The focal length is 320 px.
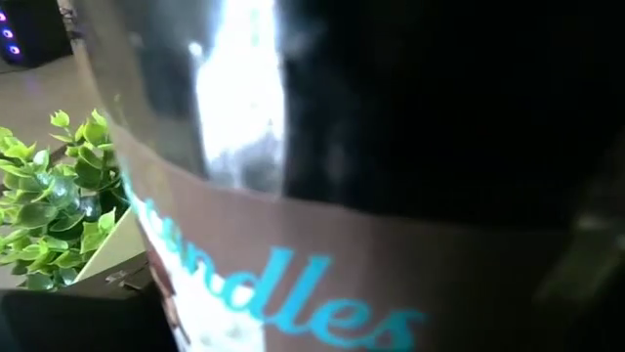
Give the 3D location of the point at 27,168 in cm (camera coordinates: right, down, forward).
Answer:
(-12.9, -0.5, 14.1)

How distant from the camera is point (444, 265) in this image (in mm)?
49

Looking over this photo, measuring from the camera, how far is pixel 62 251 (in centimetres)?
15.4

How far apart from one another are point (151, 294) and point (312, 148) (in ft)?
0.143

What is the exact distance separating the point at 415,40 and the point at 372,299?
39 millimetres

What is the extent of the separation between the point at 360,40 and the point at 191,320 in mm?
55

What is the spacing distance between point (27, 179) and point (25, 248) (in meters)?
0.037

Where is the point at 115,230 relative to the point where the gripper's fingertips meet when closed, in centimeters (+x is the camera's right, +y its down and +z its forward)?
(-8.6, 0.0, 1.0)

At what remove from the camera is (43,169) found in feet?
0.477

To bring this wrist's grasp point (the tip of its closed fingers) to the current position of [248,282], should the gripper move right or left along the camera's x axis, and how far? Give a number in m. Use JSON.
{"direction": "left", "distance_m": 0.021}

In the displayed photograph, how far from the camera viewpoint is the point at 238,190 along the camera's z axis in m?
0.049

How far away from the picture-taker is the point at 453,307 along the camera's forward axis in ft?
0.165

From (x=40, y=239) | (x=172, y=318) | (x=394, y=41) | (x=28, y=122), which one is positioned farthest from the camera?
(x=28, y=122)

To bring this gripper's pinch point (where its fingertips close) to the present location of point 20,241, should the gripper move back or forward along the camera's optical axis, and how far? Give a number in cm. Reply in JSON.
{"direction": "forward", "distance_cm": 4.1}

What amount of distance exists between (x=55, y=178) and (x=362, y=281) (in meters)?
0.163

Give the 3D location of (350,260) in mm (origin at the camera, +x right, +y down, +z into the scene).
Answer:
(6, 13, 50)

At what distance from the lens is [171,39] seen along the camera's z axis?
0.150ft

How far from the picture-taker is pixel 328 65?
42mm

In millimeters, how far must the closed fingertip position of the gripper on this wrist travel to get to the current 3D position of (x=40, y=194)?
141

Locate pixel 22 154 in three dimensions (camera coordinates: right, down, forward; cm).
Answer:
(-13.0, -1.1, 14.0)

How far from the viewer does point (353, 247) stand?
0.049 metres

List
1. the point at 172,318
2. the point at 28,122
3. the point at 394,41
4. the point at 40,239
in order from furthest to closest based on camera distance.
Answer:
the point at 28,122 → the point at 40,239 → the point at 172,318 → the point at 394,41

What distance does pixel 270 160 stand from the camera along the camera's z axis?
0.155ft

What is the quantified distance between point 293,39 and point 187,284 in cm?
4.5

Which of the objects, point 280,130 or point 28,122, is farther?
point 28,122

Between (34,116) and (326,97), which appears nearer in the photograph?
(326,97)

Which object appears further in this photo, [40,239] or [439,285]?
[40,239]
